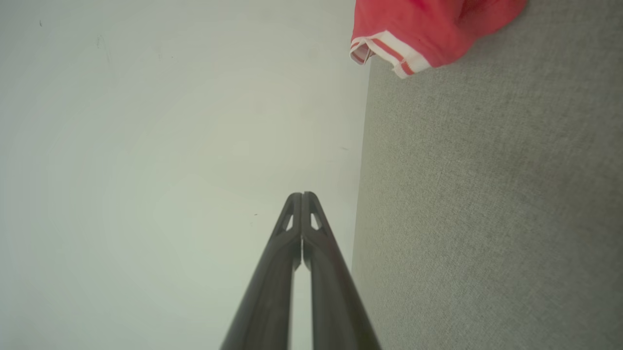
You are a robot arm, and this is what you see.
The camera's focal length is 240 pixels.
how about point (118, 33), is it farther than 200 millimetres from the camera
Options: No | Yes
Yes
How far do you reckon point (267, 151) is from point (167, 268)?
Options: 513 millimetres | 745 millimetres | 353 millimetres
353 millimetres
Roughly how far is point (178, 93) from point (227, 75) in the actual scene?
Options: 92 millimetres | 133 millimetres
92 millimetres
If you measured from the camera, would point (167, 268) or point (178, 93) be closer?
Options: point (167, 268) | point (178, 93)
point (178, 93)
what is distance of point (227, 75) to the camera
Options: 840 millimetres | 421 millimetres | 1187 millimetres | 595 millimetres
421 millimetres
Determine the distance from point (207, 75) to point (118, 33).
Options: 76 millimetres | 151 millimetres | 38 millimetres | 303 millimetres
151 millimetres
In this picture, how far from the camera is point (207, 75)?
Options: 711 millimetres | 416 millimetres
416 millimetres
